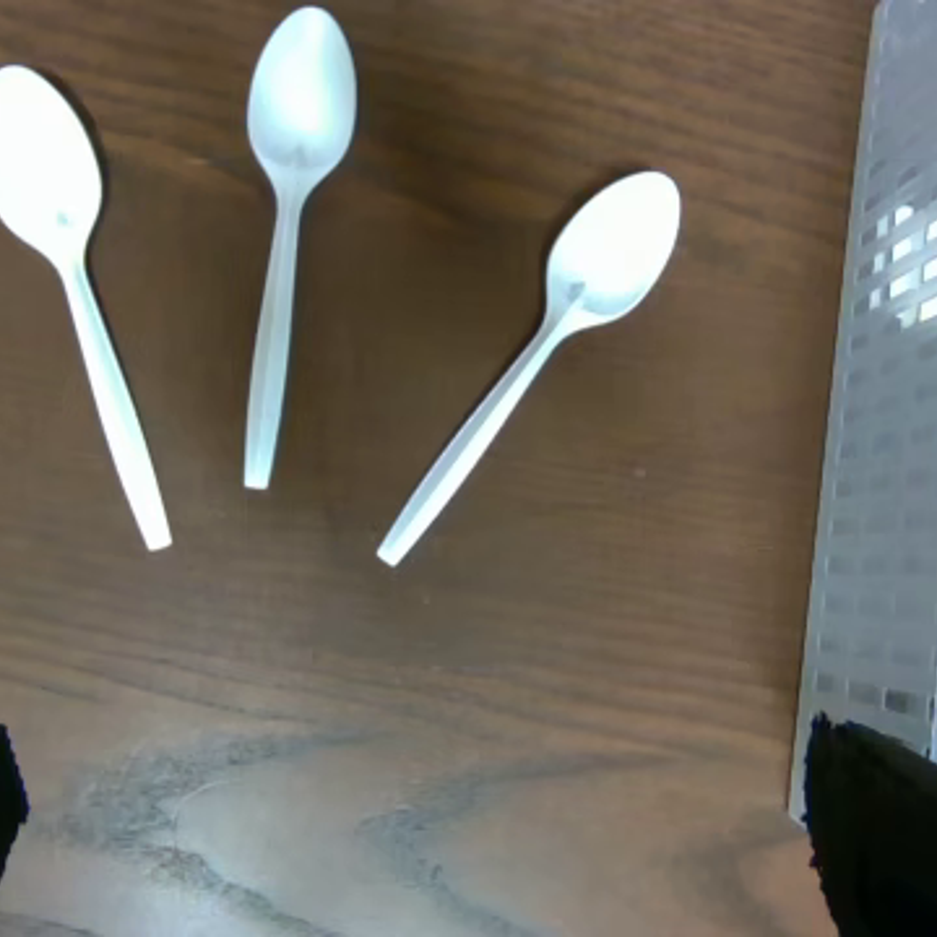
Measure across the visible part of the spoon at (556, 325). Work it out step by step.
Real size ≈ 17.1 cm
Edge pixels: (381, 559), (667, 178)
Apparent size = √((667 − 381)² + (559 − 178)²) = 476 px
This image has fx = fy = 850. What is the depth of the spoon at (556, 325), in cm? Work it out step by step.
Distance = focal length × real size / apparent size = 850 × 17.1 / 476 = 30.5 cm
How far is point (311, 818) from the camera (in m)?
0.28
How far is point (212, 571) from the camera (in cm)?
28.7
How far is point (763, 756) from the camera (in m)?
0.30
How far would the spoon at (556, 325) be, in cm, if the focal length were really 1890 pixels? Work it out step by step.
Distance = focal length × real size / apparent size = 1890 × 17.1 / 476 = 67.9 cm
